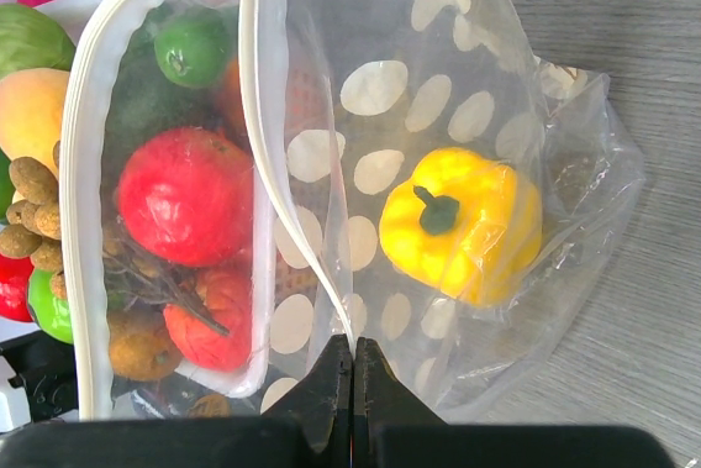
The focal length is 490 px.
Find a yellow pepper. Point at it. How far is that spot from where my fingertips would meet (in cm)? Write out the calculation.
Where the fingertips would meet: at (355, 346), depth ≈ 14.9 cm
Yellow pepper: at (459, 226), depth ≈ 22.3 cm
Forward = object depth − fingertip depth = 22.3 − 14.9 = 7.4 cm
Right of the fingertips ≈ 4.7 cm
Down from the fingertips ≈ -4.6 cm
Distance = √(forward² + right² + down²) = √(7.4² + 4.7² + (-4.6)²) = 9.9 cm
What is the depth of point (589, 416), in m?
0.29
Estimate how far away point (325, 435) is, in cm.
7.2
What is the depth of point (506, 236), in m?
0.23
